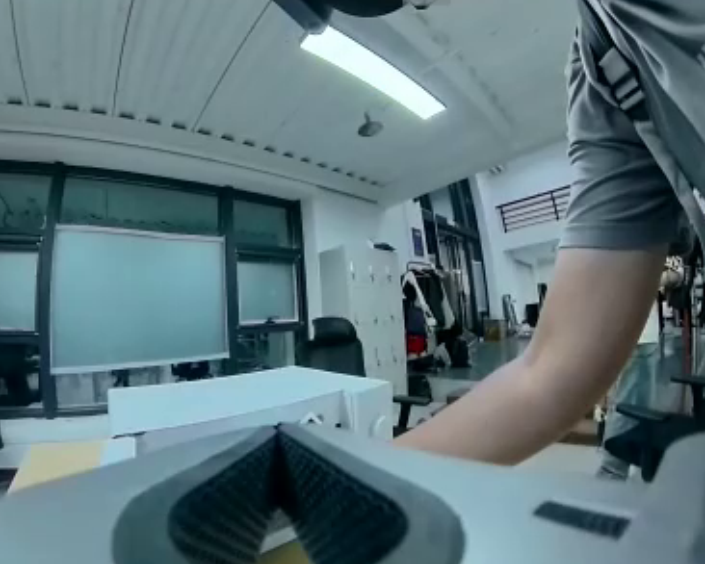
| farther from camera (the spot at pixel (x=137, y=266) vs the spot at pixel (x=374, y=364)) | the spot at pixel (x=374, y=364) |
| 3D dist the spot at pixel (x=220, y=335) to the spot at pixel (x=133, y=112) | 229 centimetres |
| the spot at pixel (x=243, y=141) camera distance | 261 centimetres |
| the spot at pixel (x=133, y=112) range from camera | 177 centimetres |
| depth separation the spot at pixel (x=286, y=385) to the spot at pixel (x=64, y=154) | 104 centimetres |
